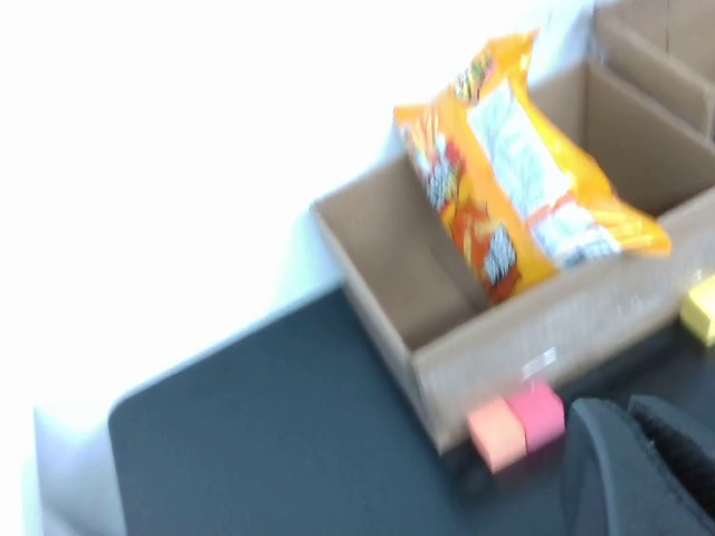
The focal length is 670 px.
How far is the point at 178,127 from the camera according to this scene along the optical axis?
23.13 inches

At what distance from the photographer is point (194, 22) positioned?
0.541 meters

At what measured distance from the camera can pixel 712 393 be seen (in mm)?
576

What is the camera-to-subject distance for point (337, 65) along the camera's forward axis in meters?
0.610

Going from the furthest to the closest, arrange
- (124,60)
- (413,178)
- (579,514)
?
(413,178) > (124,60) > (579,514)

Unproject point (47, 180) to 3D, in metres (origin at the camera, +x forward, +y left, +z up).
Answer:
(0.571, 0.257, 0.081)

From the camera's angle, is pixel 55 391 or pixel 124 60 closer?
pixel 124 60

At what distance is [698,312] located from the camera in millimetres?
614

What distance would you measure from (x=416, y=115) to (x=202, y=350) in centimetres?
34.8

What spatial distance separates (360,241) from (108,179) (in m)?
0.255

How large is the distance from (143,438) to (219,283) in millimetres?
179

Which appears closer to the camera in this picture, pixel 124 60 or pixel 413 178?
pixel 124 60

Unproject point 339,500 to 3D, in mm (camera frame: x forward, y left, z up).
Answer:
(599, 13, -198)

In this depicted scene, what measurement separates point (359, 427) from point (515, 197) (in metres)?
0.260

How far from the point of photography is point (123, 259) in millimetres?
648

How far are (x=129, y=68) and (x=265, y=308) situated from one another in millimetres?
306

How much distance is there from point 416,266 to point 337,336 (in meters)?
0.119

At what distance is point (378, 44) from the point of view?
0.614 m

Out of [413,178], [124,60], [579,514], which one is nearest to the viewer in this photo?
[579,514]

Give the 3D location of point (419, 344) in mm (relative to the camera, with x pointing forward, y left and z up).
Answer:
(681, -67, -68)

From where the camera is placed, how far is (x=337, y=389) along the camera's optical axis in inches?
26.75

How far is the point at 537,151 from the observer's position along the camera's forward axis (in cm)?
54.0
